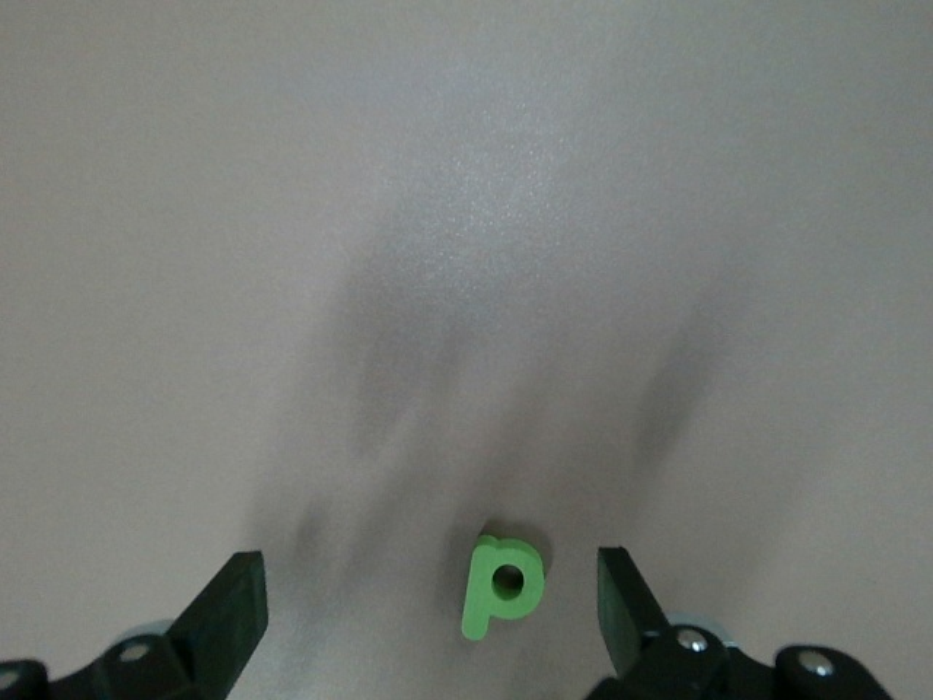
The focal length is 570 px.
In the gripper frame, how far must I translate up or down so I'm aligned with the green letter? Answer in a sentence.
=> On the wrist cam picture, the green letter is away from where the fingers aim, vertically, by 0.013 metres down.
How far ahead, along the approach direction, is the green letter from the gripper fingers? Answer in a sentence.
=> Moving straight along its axis, the tool tip reaches the level of the green letter after 0.020 metres.
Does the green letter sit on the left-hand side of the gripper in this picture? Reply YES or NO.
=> NO
